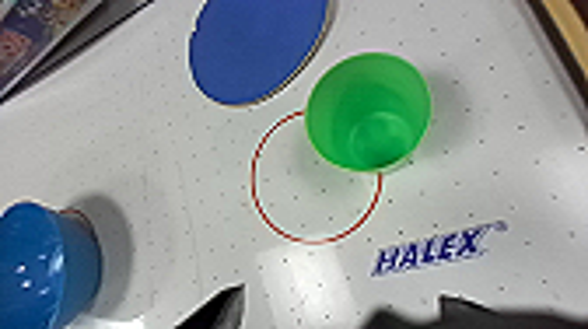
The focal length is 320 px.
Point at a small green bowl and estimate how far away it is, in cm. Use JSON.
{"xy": [369, 113], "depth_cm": 23.9}
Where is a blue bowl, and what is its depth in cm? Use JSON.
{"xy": [43, 264], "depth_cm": 35.8}
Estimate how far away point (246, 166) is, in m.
0.286
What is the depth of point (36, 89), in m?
0.441
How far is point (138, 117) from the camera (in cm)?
35.5
